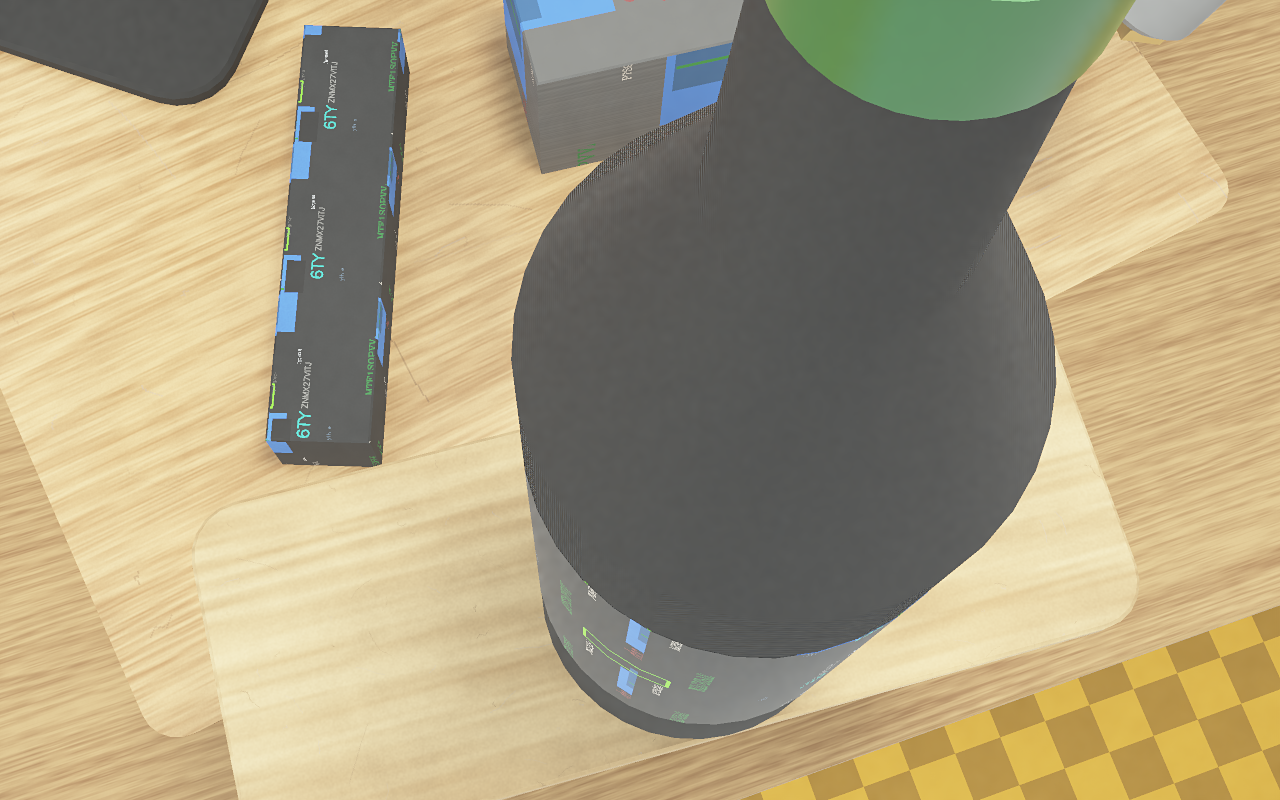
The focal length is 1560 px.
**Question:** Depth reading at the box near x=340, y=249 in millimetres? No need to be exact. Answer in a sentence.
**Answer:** It's roughly 632 mm from the lens.

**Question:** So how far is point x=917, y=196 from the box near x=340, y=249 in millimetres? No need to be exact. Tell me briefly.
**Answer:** Estimated: 522 mm.

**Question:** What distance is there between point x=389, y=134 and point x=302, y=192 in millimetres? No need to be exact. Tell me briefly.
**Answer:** Roughly 43 mm in a straight line.

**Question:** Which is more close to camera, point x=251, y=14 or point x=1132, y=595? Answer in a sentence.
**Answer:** It looks like point x=1132, y=595 is nearer.

